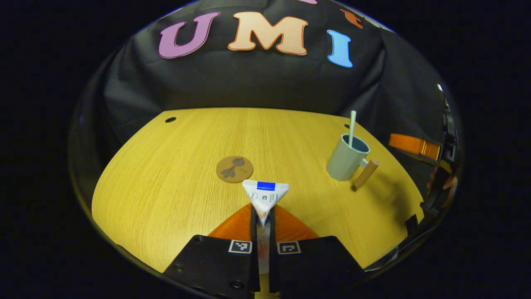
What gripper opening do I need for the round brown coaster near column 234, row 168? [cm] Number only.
8.2
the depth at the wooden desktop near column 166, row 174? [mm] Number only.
243
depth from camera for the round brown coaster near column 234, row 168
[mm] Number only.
284
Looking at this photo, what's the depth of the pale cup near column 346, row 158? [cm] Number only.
23.9
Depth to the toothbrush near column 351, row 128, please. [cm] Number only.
25.0
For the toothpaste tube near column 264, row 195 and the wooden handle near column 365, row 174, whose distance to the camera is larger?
wooden handle
